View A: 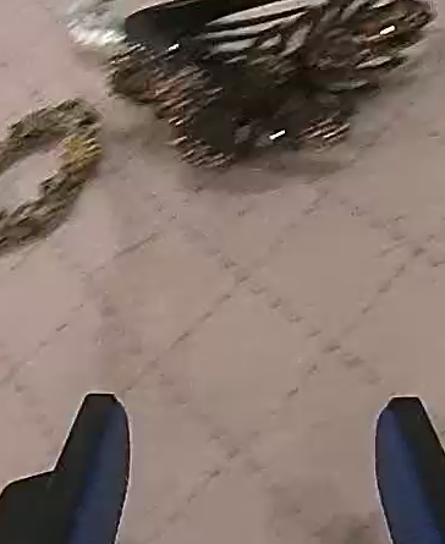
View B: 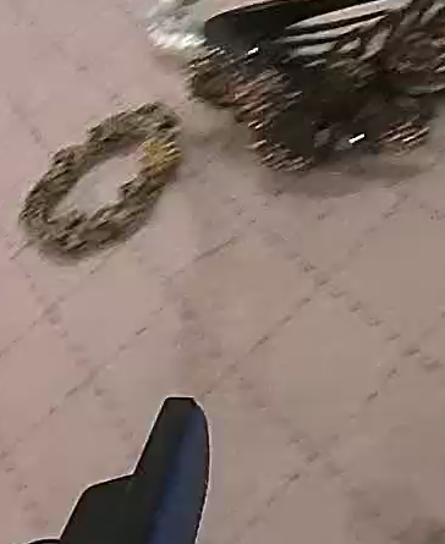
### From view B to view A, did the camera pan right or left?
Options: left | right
right

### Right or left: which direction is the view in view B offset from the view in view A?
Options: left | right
left

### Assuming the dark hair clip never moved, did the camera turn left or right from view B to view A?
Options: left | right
right

